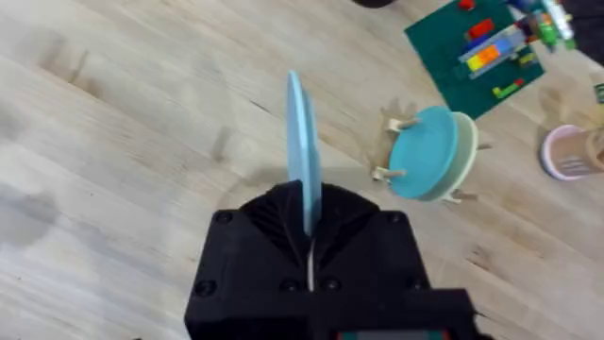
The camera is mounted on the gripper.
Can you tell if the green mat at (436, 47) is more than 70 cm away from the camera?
No.
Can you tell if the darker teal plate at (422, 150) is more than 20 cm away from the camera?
Yes.
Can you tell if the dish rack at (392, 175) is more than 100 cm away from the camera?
No.
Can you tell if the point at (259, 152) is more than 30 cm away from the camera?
Yes.
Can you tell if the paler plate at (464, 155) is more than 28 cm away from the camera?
Yes.
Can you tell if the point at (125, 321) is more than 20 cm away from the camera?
Yes.
